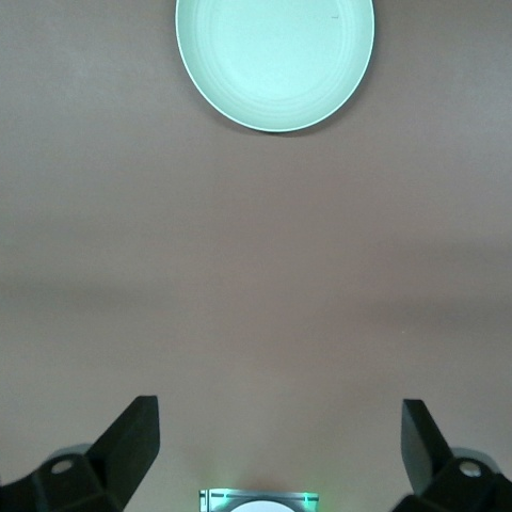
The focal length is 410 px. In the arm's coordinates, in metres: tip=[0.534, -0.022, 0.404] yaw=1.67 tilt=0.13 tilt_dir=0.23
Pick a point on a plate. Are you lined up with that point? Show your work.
Plate: at (276, 63)
Going straight down, the gripper lands at: (294, 228)
Error right in the picture ≈ -0.018 m
Error up in the picture ≈ 0.205 m
Picture right, in the arm's axes = (cos(yaw), sin(yaw)) = (cos(1.67), sin(1.67)) = (-0.099, 0.995)
Picture up, in the arm's axes = (-sin(yaw), cos(yaw)) = (-0.995, -0.099)
Move = error right × picture right + error up × picture up = -0.018 × (-0.099, 0.995) + 0.205 × (-0.995, -0.099) = (-0.202, -0.038) m
New position = tip + move = (0.534, -0.022) + (-0.202, -0.038) = (0.332, -0.060) m
Length of the move = √((-0.202)² + (-0.038)²) = 0.206 m
Lined up (within 0.02 m)? 0.206 ≥ 0.02, so no
